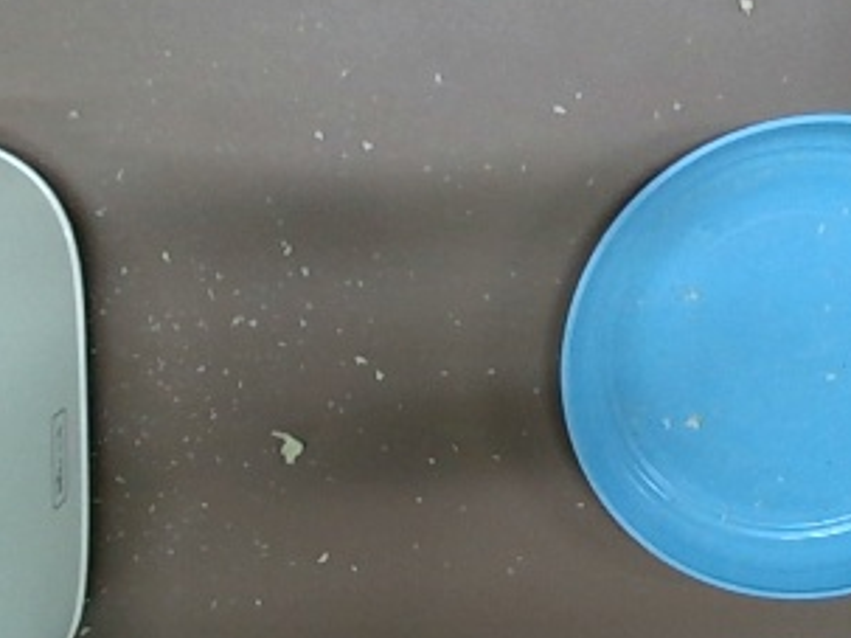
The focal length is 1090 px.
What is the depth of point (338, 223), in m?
0.43
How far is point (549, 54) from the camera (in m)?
0.42
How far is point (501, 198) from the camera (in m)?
0.43
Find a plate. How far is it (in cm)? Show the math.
Location: (815, 333)
Edges: (814, 116), (814, 597)
Apparent span = 597 - 116 = 481 px
Actual span ≈ 19.9 cm
Distance from the camera = focal length · actual span / apparent span = 1090 · 19.9 / 481 = 45.1 cm
